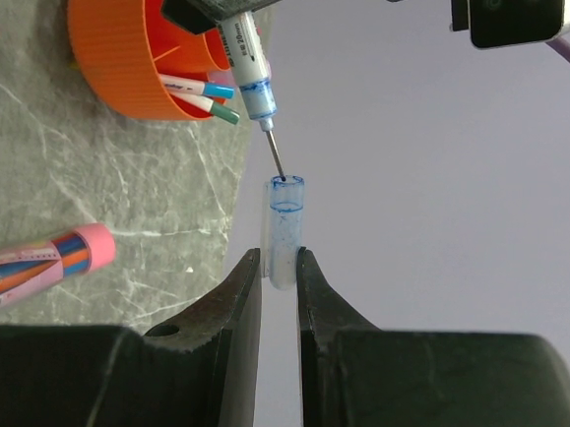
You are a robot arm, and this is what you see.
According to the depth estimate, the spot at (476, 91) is 55.5 centimeters from the camera.
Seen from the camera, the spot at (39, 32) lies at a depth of 31.7 centimeters.
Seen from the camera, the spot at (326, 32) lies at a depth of 66.3 centimeters.
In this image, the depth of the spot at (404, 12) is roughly 62.1 centimeters.
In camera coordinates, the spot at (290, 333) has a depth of 57.9 centimeters.
